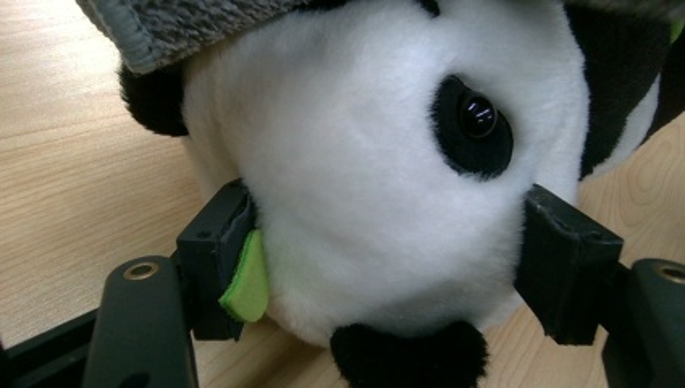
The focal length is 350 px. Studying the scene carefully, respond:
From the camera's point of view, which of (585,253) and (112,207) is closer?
(585,253)

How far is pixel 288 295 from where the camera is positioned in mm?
102

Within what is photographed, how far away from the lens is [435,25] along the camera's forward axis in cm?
8.1

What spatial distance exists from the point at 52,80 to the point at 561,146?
8.11 inches

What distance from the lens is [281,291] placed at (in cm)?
10.0

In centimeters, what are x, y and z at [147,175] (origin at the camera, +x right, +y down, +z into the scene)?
(-8.1, -0.8, 14.5)

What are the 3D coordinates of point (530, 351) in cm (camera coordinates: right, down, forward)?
(8.1, 6.8, 15.1)

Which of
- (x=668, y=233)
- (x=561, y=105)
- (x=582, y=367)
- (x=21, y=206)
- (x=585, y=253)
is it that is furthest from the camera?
(x=668, y=233)

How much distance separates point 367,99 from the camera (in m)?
0.08

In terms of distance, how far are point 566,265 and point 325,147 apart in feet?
0.18

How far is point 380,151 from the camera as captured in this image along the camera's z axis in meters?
0.08

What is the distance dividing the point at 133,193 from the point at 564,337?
0.15m

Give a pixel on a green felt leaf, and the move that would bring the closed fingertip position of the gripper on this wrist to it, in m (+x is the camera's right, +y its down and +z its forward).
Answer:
(246, 280), offset (-0.031, 0.017, -0.036)

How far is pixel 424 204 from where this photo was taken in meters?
0.09

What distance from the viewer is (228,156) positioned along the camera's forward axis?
0.328 ft

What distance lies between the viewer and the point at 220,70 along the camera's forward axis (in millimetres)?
93

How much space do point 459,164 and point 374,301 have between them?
0.141ft

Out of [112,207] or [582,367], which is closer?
[112,207]
